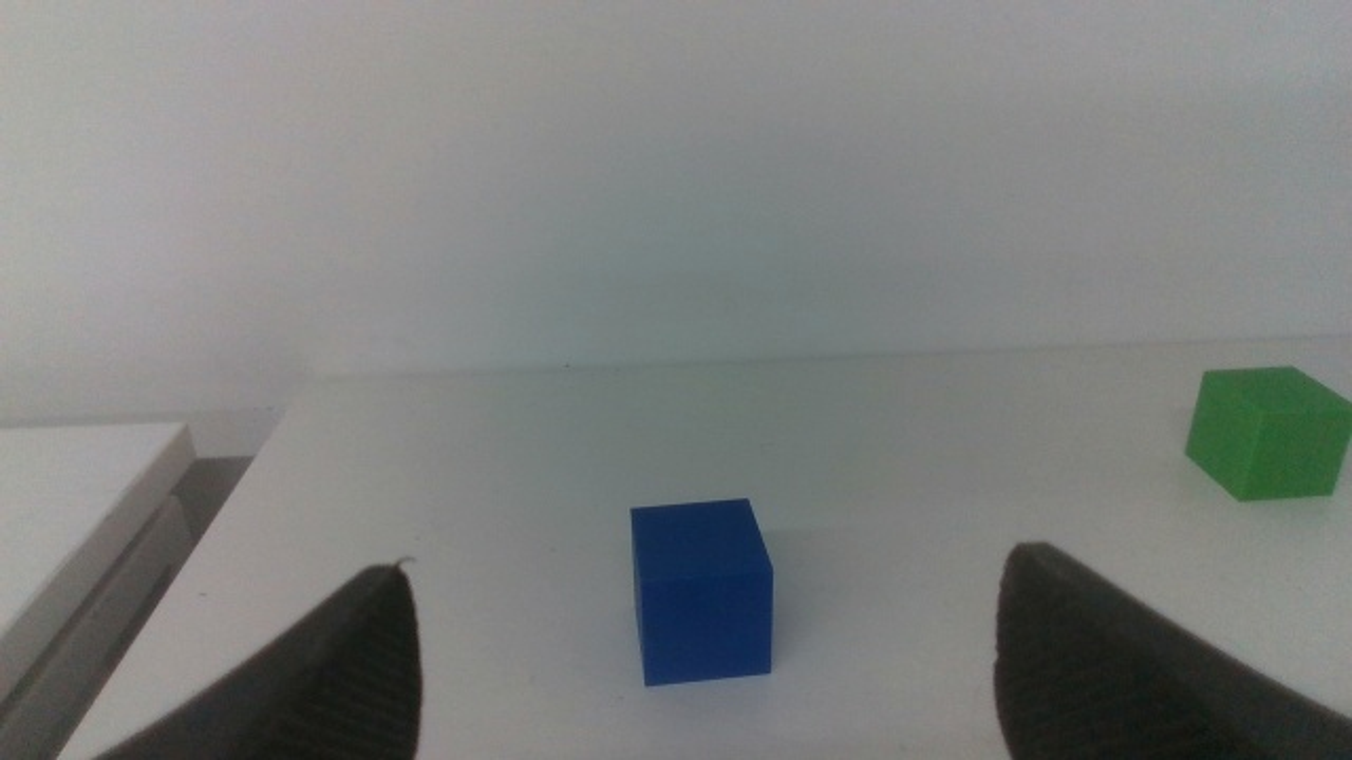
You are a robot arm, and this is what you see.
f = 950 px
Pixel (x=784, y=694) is 0.0 inches above the table.
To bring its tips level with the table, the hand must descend 7.7 inches.
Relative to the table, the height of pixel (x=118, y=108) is 7.0 inches.
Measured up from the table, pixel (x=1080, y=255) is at 2.5 inches.
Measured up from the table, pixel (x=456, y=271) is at 2.7 inches.
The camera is 10.8 inches above the table.
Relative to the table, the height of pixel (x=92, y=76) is 7.7 inches.
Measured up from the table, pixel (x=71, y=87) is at 7.5 inches.
